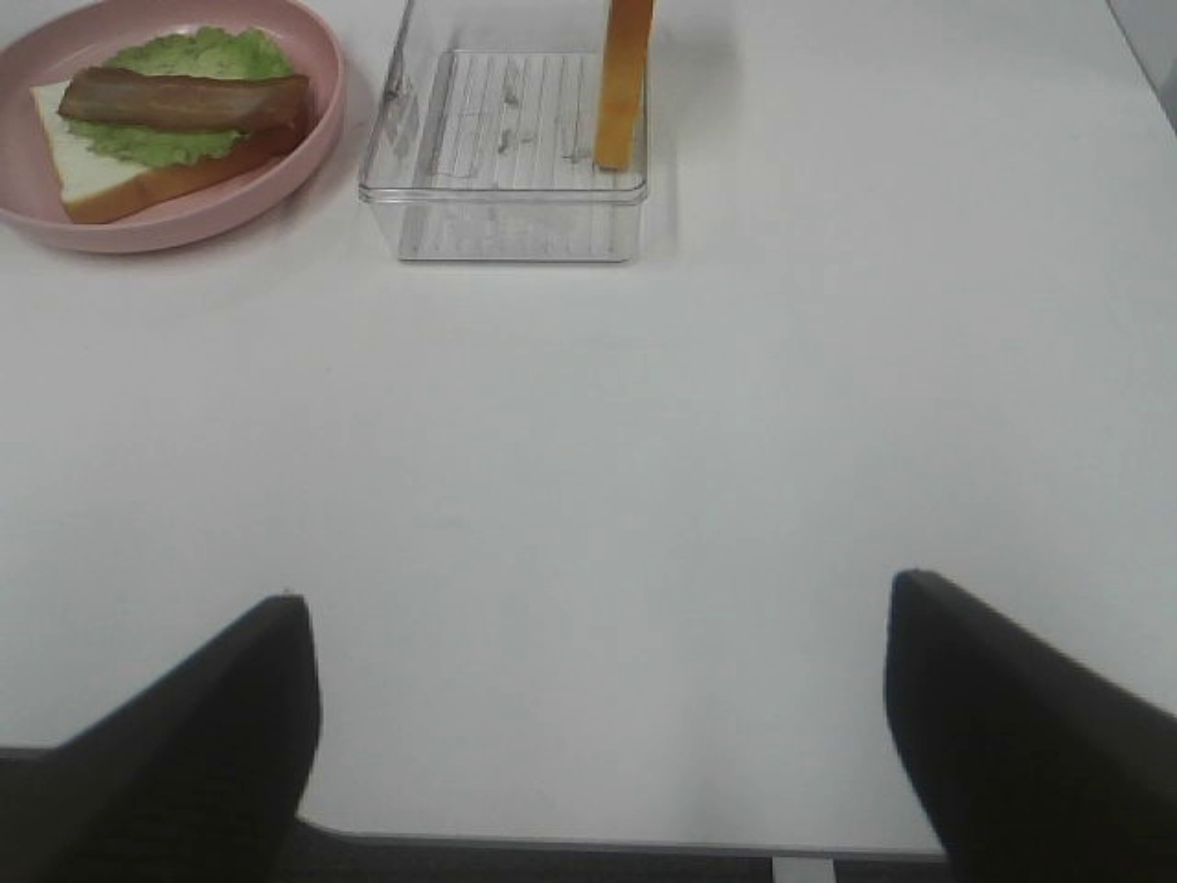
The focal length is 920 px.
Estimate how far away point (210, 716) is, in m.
0.090
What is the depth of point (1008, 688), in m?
0.090
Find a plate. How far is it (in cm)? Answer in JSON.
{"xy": [87, 35], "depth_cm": 53.6}
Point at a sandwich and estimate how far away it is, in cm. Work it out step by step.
Pixel: (186, 111)
Edge pixels: (52, 159), (294, 71)
Apparent size = √((294 − 52)² + (159 − 71)²) = 258 px
Real size ≈ 12.9 cm
Distance = focal length × real size / apparent size = 920 × 12.9 / 258 = 46.0 cm
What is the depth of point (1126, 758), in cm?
7.5
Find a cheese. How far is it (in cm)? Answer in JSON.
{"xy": [622, 111], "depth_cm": 45.0}
